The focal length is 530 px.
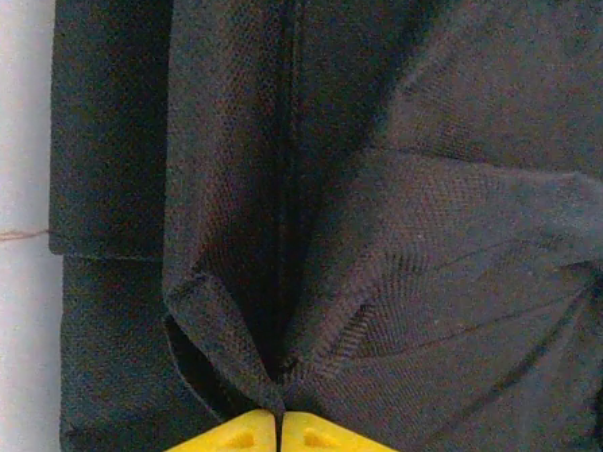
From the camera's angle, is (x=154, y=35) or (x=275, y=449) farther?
(x=154, y=35)

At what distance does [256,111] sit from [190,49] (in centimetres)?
2.2

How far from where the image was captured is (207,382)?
109 mm

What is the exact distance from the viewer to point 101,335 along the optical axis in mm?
117

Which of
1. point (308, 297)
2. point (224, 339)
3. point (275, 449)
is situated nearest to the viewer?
point (275, 449)

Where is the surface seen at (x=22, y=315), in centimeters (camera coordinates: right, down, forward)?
(-6.6, 2.1, 12.1)

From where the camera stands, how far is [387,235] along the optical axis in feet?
0.437

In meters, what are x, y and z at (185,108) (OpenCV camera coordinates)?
(-0.022, -0.022, 0.101)

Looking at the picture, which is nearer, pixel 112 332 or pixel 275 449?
pixel 275 449

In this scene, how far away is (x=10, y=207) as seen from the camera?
116 millimetres

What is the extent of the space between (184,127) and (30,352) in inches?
2.71

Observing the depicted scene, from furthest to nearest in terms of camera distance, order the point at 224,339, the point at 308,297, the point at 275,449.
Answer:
the point at 308,297, the point at 224,339, the point at 275,449

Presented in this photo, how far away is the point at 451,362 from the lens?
191mm

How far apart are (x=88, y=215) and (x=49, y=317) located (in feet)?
0.102

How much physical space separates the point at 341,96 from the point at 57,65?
68mm

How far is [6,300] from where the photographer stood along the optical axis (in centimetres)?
11.8

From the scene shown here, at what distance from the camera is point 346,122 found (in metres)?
0.141

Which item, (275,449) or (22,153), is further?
(22,153)

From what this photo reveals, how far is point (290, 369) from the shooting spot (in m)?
0.118

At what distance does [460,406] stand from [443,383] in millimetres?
18

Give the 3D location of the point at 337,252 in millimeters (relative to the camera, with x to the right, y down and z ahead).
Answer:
(9, 7, 128)

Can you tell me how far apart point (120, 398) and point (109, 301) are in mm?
23

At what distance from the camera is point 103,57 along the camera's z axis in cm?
11.1
